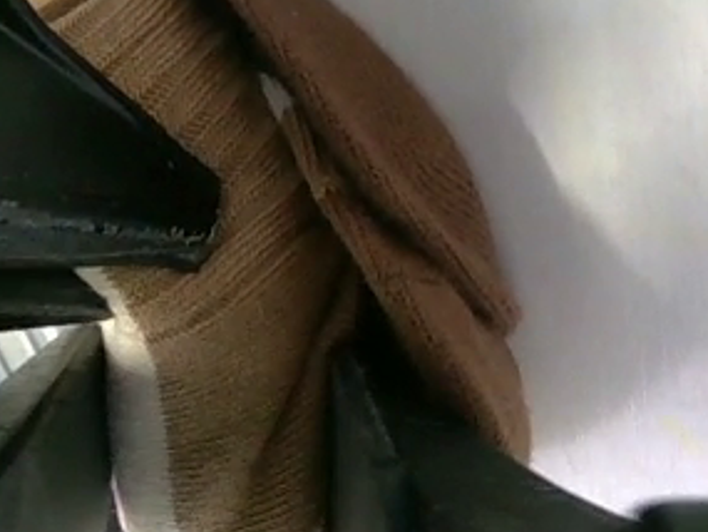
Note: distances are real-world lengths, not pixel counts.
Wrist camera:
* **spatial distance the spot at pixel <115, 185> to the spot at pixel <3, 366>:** 215 millimeters
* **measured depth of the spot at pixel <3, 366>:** 294 millimeters
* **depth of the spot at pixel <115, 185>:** 99 millimeters
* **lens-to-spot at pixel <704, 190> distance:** 107 millimeters
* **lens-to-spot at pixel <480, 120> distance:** 120 millimeters
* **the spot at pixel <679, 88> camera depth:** 101 millimeters
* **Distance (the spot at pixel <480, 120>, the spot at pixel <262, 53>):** 28 millimeters
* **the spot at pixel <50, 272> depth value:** 102 millimeters
